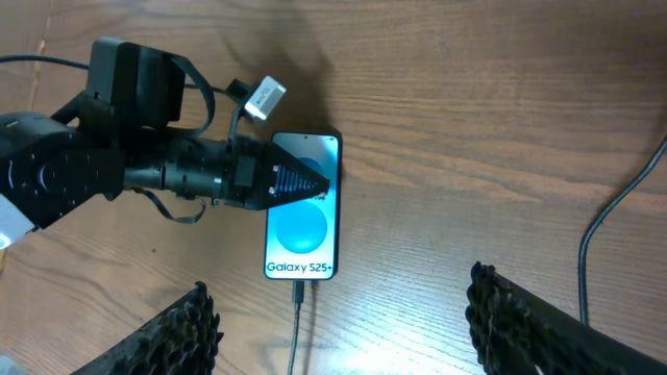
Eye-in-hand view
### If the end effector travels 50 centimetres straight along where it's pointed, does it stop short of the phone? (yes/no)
No.

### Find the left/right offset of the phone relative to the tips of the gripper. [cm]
3.2 centimetres left.

